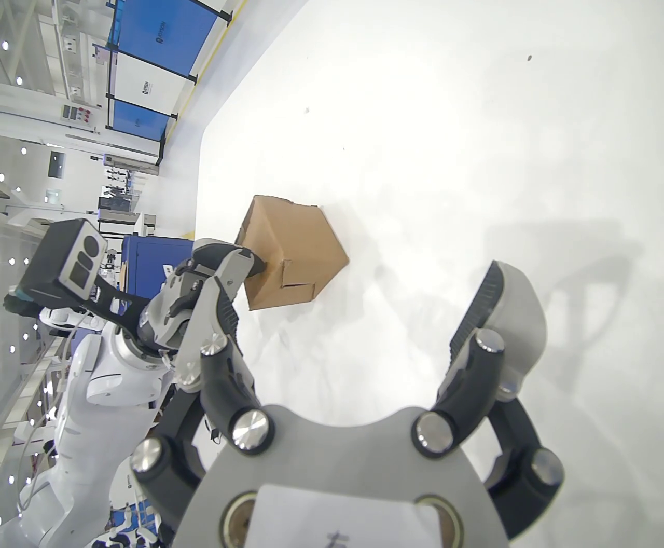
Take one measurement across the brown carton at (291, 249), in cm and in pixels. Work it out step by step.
True span ≈ 11.4 cm
Endpoints: (280, 198), (303, 302)
Span in the image = √((303 − 280)² + (302 − 198)²) = 107 px
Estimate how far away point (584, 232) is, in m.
0.135
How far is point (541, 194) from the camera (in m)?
0.150
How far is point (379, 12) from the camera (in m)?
0.249
